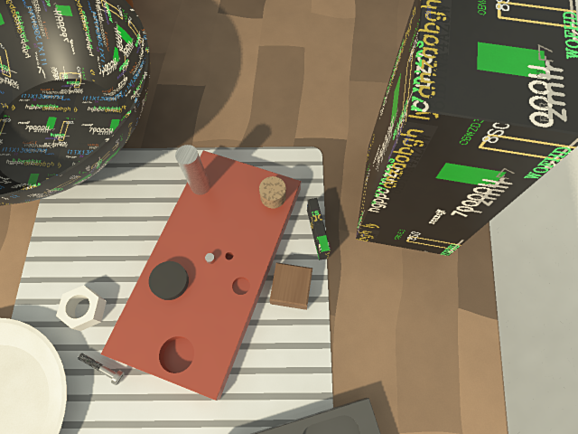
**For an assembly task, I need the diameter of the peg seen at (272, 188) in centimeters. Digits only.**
2.4

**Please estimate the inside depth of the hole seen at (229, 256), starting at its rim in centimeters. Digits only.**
0.9

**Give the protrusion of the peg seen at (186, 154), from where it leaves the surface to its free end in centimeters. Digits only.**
5.8

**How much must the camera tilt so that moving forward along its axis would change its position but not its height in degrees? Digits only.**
67

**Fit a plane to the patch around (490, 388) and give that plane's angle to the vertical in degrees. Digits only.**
90

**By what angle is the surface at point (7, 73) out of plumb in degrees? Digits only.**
40

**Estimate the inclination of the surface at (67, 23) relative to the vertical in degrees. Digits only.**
33

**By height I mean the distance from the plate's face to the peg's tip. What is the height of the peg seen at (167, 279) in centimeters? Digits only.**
0.8

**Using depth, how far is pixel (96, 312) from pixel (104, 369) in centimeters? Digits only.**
4.8

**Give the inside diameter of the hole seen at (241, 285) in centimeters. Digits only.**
1.6

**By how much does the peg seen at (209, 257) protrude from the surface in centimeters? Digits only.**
0.7

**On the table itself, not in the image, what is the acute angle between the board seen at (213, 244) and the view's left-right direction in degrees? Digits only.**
70

